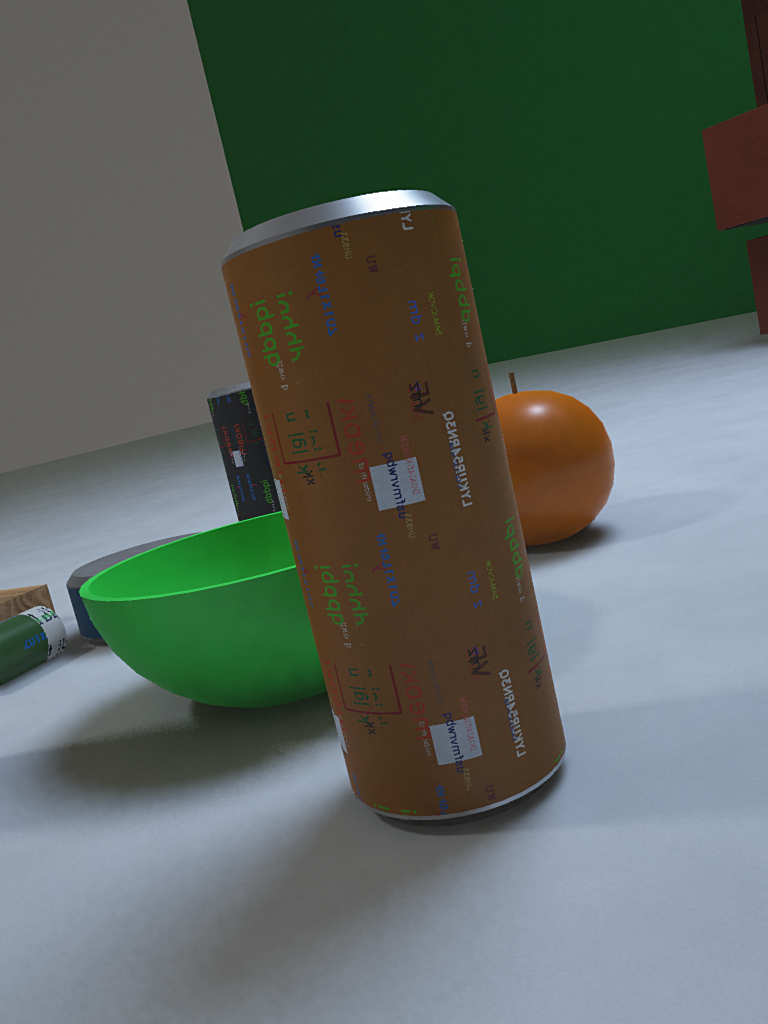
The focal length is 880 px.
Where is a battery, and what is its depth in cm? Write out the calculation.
Pixel: (29, 641)
Opposite edges: (12, 617), (37, 665)
Span in the image = sqrt((37 - 12)^2 + (665 - 617)^2) = 54 px
Real span ≈ 2.5 cm
Depth = focal length * real span / span in the image = 880 * 2.5 / 54 = 40.7 cm
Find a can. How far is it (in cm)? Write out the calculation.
Pixel: (398, 503)
Opposite edges: (329, 202), (483, 818)
Span in the image = sqrt((483 - 329)^2 + (818 - 202)^2) = 635 px
Real span ≈ 13.2 cm
Depth = focal length * real span / span in the image = 880 * 13.2 / 635 = 18.3 cm
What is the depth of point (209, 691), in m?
0.28
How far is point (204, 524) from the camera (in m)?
0.78
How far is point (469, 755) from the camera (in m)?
0.19
